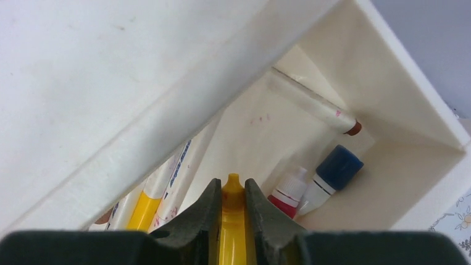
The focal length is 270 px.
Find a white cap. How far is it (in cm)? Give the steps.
Position in the image: (291, 186)
Opposite edges: (283, 201), (303, 168)
Apparent size = √((303 - 283)² + (201 - 168)²) = 39 px
Physical size ≈ 2.4 cm
Distance = focal length · physical size / apparent size = 270 · 2.4 / 39 = 16.6 cm
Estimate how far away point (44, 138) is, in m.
0.09
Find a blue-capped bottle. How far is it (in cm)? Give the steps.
Position in the image: (336, 171)
Opposite edges: (298, 213), (352, 153)
Apparent size = √((352 - 298)² + (213 - 153)²) = 81 px
Physical size ≈ 5.0 cm
Distance = focal length · physical size / apparent size = 270 · 5.0 / 81 = 16.7 cm
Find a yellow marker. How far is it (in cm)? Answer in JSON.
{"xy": [233, 248], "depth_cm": 14.6}
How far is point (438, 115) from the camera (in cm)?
11.5
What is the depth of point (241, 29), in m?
0.09
